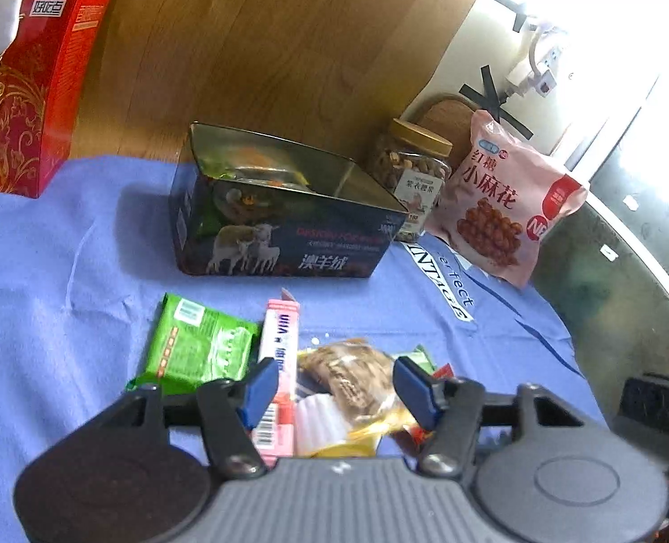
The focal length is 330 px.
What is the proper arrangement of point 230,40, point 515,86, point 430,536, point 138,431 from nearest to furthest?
point 430,536 < point 138,431 < point 230,40 < point 515,86

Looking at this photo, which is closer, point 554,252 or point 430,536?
point 430,536

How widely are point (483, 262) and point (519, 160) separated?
176mm

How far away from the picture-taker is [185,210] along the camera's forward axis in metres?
0.226

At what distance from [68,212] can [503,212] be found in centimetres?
54.5

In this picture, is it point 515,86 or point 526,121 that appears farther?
point 526,121

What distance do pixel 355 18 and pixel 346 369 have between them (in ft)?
1.218

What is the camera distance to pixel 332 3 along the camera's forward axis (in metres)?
0.285

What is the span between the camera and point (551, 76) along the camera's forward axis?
1.211ft

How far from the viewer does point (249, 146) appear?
0.319 metres

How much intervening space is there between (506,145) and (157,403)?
0.529m

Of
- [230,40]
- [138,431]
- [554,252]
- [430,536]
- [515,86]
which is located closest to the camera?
[430,536]

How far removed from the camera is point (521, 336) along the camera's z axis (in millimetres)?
407

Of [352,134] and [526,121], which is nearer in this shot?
[352,134]

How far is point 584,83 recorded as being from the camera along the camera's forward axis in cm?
47.2

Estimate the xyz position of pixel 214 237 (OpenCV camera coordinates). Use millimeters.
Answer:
(-85, -25, 225)

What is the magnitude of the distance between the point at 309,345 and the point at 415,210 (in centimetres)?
26.6

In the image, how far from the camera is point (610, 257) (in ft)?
1.616

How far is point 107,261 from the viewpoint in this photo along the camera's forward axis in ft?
0.649

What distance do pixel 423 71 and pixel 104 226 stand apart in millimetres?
414

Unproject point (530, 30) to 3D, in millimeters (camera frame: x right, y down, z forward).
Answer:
(313, -397, 361)

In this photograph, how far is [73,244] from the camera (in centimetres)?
19.1

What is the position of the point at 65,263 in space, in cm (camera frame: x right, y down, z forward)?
(-18.8, -0.8, 17.7)
